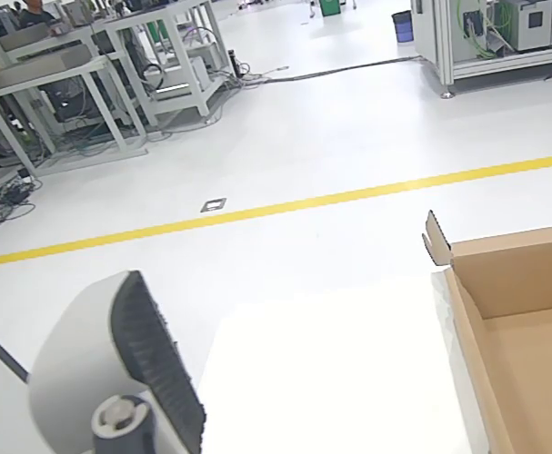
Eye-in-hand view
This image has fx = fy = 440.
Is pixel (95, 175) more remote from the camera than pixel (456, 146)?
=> yes
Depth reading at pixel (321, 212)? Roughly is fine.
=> approximately 2.1 meters
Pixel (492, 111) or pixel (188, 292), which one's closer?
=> pixel (188, 292)
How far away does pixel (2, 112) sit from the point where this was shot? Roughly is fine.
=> approximately 3.7 meters
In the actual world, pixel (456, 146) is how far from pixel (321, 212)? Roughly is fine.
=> approximately 0.8 meters
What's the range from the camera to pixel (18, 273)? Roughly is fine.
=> approximately 2.4 meters
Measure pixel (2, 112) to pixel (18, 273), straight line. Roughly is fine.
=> approximately 1.8 meters
